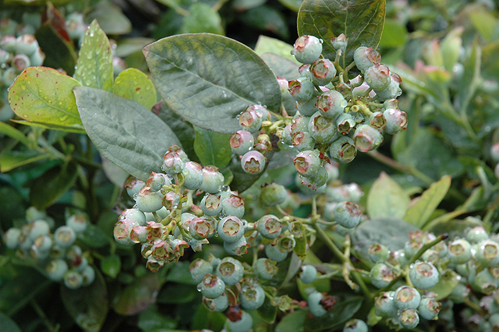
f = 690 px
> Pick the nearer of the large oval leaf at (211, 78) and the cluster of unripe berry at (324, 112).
cluster of unripe berry
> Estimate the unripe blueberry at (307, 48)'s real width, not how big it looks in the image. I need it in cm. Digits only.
1.1
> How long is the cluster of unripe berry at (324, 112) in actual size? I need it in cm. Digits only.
6.3
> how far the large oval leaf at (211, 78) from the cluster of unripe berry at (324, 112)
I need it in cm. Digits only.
5.9
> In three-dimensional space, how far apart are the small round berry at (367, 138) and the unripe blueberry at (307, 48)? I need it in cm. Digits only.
3.8
